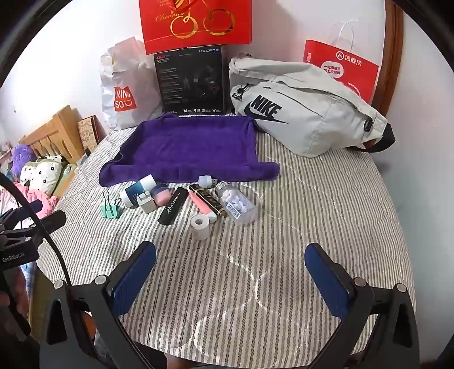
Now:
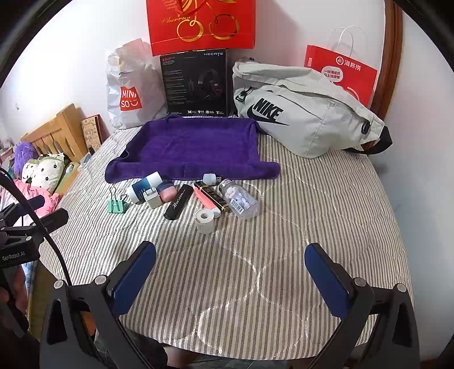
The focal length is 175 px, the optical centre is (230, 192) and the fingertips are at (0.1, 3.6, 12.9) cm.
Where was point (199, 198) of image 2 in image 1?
[194, 201]
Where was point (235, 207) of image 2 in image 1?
[231, 212]
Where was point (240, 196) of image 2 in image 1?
[237, 199]
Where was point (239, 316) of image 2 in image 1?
[236, 326]
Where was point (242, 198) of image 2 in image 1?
[239, 201]
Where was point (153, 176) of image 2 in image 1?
[146, 179]
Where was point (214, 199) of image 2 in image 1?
[210, 203]
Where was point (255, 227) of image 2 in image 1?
[253, 232]
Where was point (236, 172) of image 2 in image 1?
[233, 174]
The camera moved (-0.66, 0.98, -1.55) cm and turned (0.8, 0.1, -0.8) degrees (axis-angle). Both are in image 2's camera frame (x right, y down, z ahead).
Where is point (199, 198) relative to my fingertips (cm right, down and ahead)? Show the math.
In image 1: (194, 201)
Lens distortion: small
Corrected for the turn = (194, 201) rotated by (-0.8, -0.1, 0.8) degrees = (194, 203)
Parallax in x = 194 − 199 = -5 px, too small to triangulate
Estimated depth ≈ 31.8 cm
Right of the camera ≈ -5.8 cm
Down from the camera ≈ 1.0 cm
Offset = (right, down, depth) − fingertips = (-5.8, 1.0, 31.8) − (0.1, 3.6, 12.9) = (-5.9, -2.6, 18.9) cm
Would closing now pinch that exact spot? no
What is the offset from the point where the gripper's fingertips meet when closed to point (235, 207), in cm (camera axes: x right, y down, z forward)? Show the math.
In image 1: (231, 212)
Lens distortion: small
Corrected for the turn = (231, 212) rotated by (-0.8, -0.1, 0.8) degrees = (230, 214)
Parallax in y = 214 − 207 = 7 px, too small to triangulate
Estimated depth ≈ 28.5 cm
Right of the camera = (x − centre x) × depth / focal length = (235 − 230) × 28.5 / 175 = 0.8 cm
Down from the camera = (y − centre y) × depth / focal length = (207 − 192) × 28.5 / 175 = 2.4 cm
Offset = (right, down, depth) − fingertips = (0.8, 2.4, 28.5) − (0.1, 3.6, 12.9) = (0.7, -1.2, 15.6) cm
Would closing now pinch that exact spot? no
